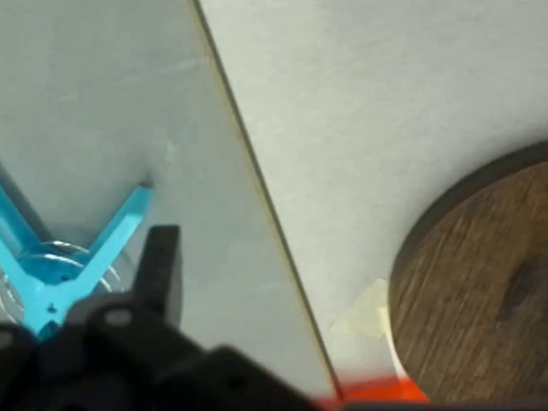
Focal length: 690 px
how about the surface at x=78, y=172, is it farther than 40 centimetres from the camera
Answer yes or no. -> no
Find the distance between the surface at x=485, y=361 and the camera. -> 33.6 centimetres
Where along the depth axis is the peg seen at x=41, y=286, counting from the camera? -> 30.2 centimetres
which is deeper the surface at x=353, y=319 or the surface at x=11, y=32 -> the surface at x=353, y=319
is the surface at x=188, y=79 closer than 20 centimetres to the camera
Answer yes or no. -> no
